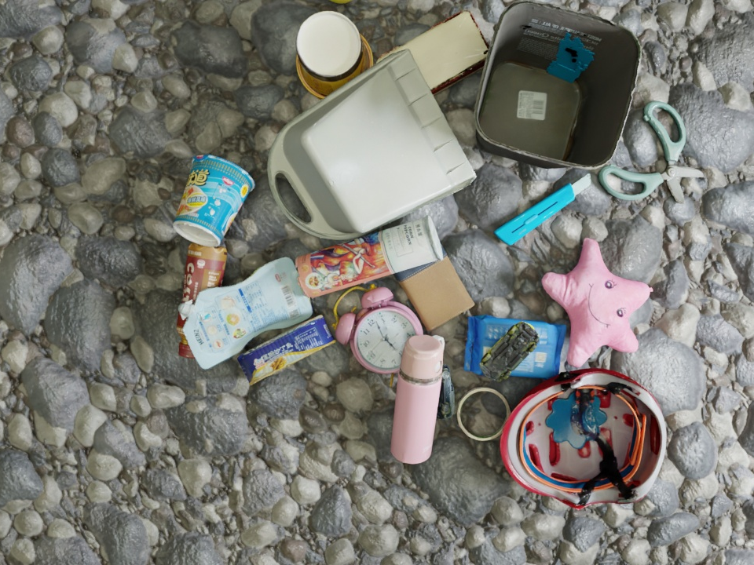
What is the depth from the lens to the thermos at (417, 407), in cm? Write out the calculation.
Opposite edges: (426, 334), (408, 464)
Real span parallel to the image plane ≈ 20.0 cm
Apparent span = √((426 − 408)² + (464 − 334)²) = 131 px
Focal length ≈ 720 px
Depth = focal length × real span / apparent span = 720 × 20.0 / 131 = 109.9 cm
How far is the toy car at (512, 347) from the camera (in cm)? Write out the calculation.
Opposite edges: (533, 327), (485, 376)
Real span parallel to the image plane ≈ 10.5 cm
Apparent span = √((533 − 485)² + (376 − 327)²) = 69 px
Depth = focal length × real span / apparent span = 720 × 10.5 / 69 = 109.6 cm
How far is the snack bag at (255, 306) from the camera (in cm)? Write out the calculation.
Opposite edges: (186, 339), (299, 282)
Real span parallel to the image plane ≈ 19.1 cm
Apparent span = √((299 − 186)² + (339 − 282)²) = 127 px
Depth = focal length × real span / apparent span = 720 × 19.1 / 127 = 108.3 cm
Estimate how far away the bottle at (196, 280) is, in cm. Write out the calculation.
Opposite edges: (208, 246), (189, 358)
Real span parallel to the image plane ≈ 17.4 cm
Apparent span = √((208 − 189)² + (358 − 246)²) = 114 px
Depth = focal length × real span / apparent span = 720 × 17.4 / 114 = 109.9 cm
